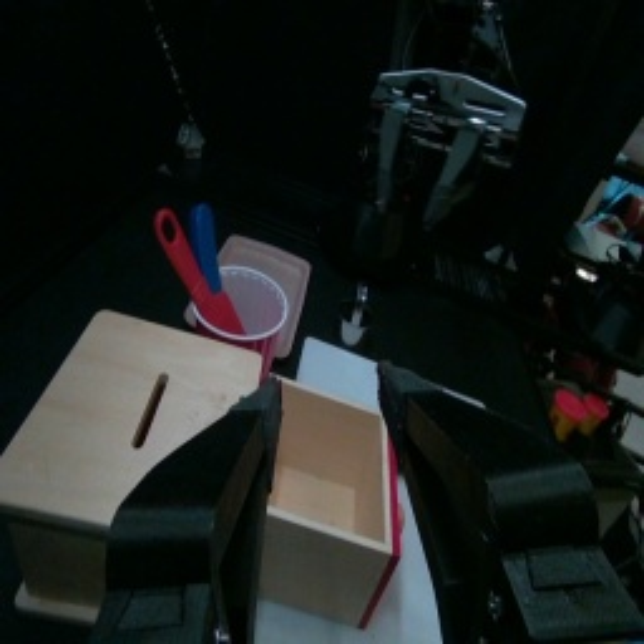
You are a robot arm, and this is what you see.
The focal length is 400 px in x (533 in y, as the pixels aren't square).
Prompt: Estimate the camera's range to pixel (152, 557). Measure in mm. Leave out the unit.
Response: 69

Prompt: I want the one farther from the camera, pixel (446, 582) or pixel (542, 532).
Response: pixel (446, 582)

Prompt: What distance separates pixel (579, 529) from the camera? Measure in mm. Leave out the unit.
Response: 71

Prompt: how far away is pixel (157, 552) from the camera in this shot
Measure in mm. Leave out the unit.
Response: 69

Prompt: Less than 42 mm between the lens and pixel (179, 529)? Answer yes or no.
Response: No

Prompt: Determine whether pixel (167, 584) is positioned at a distance of less than 40 mm from the camera. Answer yes or no.
Response: No

Prompt: what's the real distance pixel (152, 557) to pixel (446, 582)
Measure in mm. Leave out the unit.
Response: 72

Prompt: Straight-line distance, pixel (179, 529) to pixel (579, 529)? Measure in mm. Leave out the unit.
Response: 73

